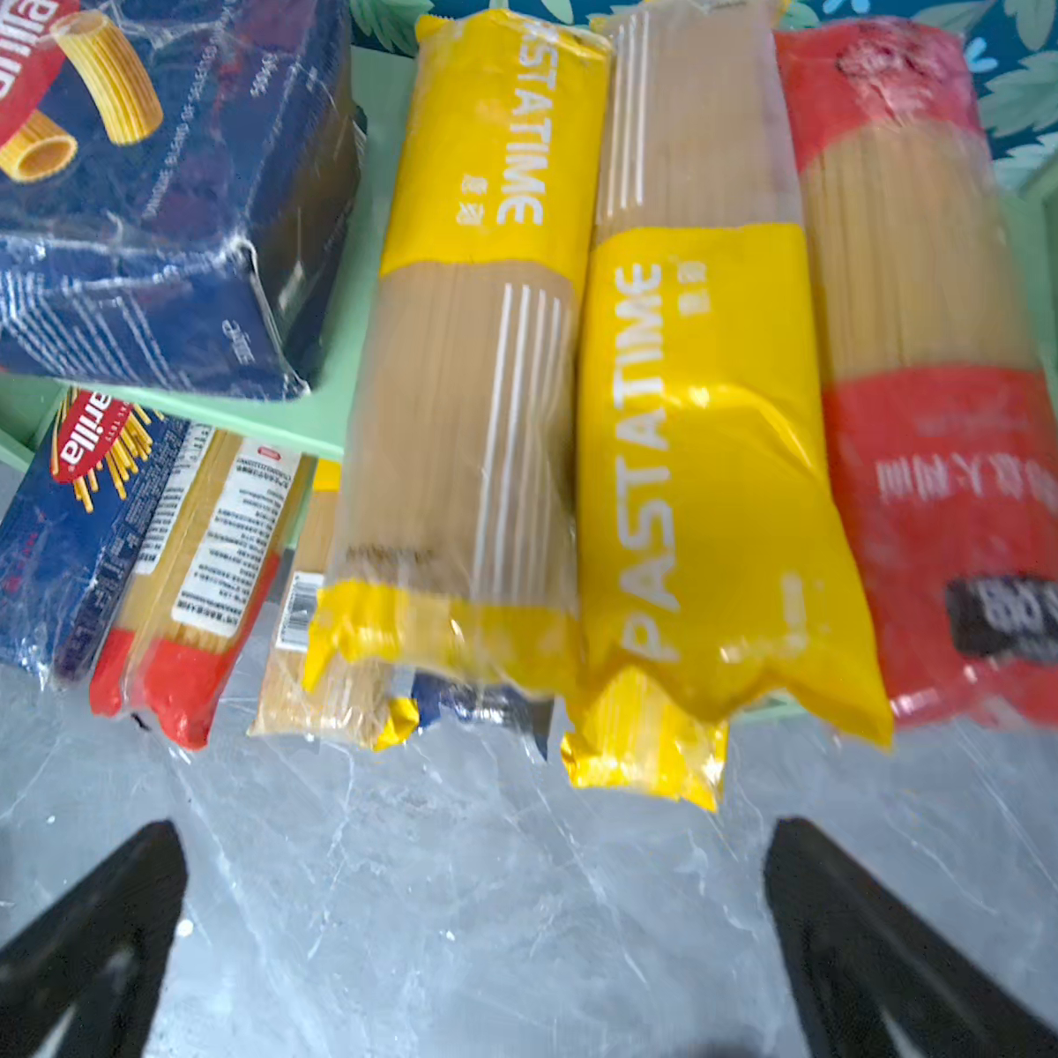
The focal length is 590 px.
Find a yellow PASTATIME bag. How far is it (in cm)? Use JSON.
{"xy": [725, 611], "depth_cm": 15.4}
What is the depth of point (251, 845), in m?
0.412
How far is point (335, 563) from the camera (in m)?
0.170
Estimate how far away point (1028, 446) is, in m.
0.167
